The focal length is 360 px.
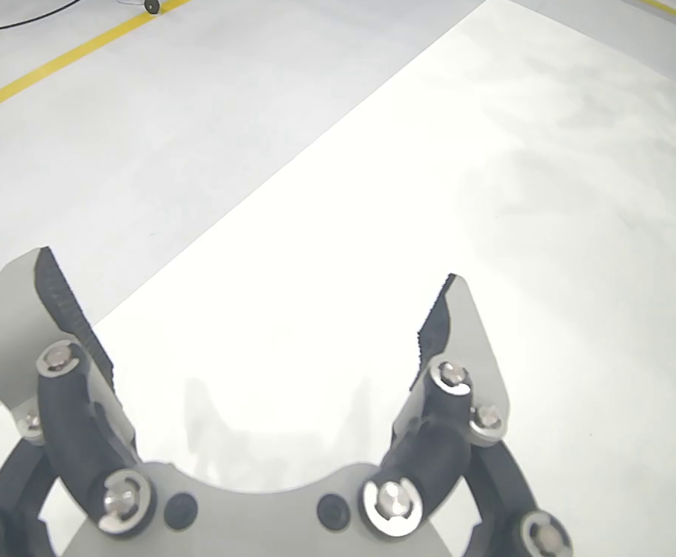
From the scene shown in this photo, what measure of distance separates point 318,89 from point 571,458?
4.694ft

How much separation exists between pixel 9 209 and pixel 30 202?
0.068m

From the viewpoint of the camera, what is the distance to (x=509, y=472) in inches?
3.52

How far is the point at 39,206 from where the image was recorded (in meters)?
0.957

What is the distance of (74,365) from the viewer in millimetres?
71

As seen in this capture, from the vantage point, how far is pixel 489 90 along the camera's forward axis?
47.2 cm

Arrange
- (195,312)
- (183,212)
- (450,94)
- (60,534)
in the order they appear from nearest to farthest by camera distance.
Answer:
(60,534), (195,312), (450,94), (183,212)

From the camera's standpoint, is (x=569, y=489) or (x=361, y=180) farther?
(x=361, y=180)

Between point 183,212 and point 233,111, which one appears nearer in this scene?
point 183,212

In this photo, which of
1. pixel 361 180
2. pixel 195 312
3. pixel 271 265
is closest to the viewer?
pixel 195 312

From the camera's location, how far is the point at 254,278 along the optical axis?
0.294 metres

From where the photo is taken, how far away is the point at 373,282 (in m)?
0.315

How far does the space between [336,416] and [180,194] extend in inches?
39.82

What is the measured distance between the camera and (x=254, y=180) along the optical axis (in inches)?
44.53

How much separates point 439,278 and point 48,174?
1.307m

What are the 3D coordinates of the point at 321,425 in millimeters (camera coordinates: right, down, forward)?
(-11, 101, 252)

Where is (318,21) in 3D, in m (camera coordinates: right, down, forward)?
(-0.079, -1.219, 1.624)

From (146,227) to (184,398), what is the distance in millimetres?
911

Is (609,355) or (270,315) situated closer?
(270,315)

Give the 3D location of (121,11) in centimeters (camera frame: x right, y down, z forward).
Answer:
(-107.3, -136.4, 152.6)

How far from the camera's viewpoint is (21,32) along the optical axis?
137.1cm

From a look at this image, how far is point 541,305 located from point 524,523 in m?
0.294

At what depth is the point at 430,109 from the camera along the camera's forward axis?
0.435m
